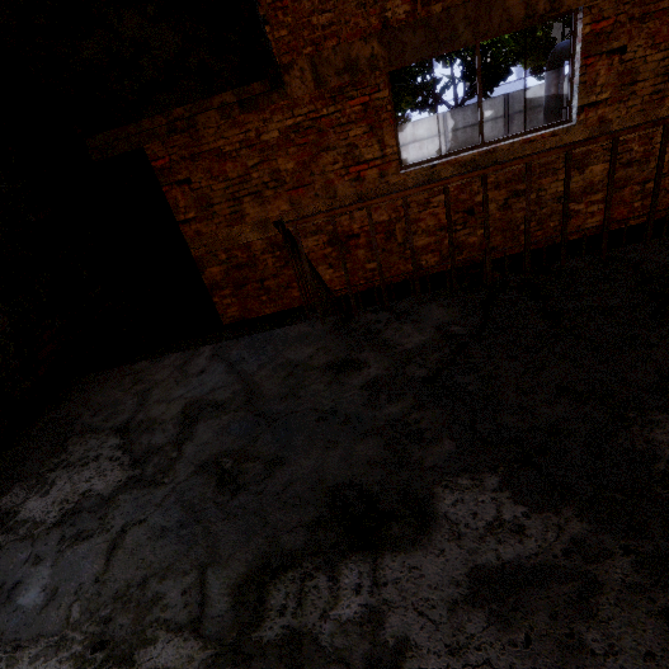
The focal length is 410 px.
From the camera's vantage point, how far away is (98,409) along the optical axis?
9.49 feet

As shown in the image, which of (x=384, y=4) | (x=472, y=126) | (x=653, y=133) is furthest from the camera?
(x=472, y=126)

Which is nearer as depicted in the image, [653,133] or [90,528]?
[90,528]

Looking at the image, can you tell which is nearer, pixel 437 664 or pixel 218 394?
pixel 437 664

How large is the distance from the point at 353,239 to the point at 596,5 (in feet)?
14.1

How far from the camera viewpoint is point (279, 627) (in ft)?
4.45

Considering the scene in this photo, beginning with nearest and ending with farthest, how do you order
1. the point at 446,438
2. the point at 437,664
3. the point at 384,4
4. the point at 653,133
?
the point at 437,664
the point at 446,438
the point at 384,4
the point at 653,133

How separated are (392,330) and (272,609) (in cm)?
185

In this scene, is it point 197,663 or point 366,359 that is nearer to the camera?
point 197,663

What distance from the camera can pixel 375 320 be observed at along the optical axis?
9.85 ft

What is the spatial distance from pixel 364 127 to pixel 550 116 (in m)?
14.1

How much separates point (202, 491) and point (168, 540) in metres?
0.26

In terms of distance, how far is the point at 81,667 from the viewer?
1387mm

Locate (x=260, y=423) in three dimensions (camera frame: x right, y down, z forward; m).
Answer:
(-0.43, 0.52, 2.32)

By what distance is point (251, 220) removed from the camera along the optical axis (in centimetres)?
680

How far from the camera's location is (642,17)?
5691mm

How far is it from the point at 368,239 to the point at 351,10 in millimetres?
3033

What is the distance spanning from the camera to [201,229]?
269 inches

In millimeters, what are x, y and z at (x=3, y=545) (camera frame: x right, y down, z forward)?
(-1707, 1086, 1977)

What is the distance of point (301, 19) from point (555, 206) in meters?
4.72

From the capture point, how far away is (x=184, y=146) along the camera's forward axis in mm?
6215

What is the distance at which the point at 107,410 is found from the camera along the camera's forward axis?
9.34ft

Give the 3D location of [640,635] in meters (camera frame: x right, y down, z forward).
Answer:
(0.86, 0.85, 1.14)
